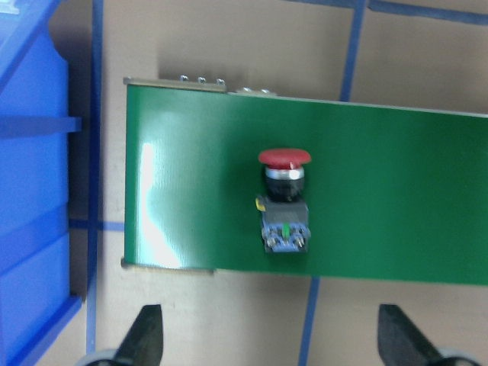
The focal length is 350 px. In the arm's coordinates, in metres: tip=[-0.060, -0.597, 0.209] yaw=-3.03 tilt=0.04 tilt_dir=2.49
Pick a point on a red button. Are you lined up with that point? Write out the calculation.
Red button: pixel (288, 159)
Spot straight below the gripper: (256, 228)
Gap right in the image ≈ 0.025 m
Gap up in the image ≈ 0.059 m
Image right, in the arm's axes = (cos(yaw), sin(yaw)) = (cos(-3.03), sin(-3.03)) = (-0.994, -0.111)
Image up, in the arm's axes = (-sin(yaw), cos(yaw)) = (0.111, -0.994)
Move = gap right · image right + gap up · image up = 0.025 · (-0.994, -0.111) + 0.059 · (0.111, -0.994) = (-0.018, -0.061) m
Target = tip + move = (-0.060, -0.597) + (-0.018, -0.061) = (-0.078, -0.658) m
Distance to move = √((-0.018)² + (-0.061)²) = 0.064 m
Lined up (within 0.02 m)? 0.064 ≥ 0.02, so no
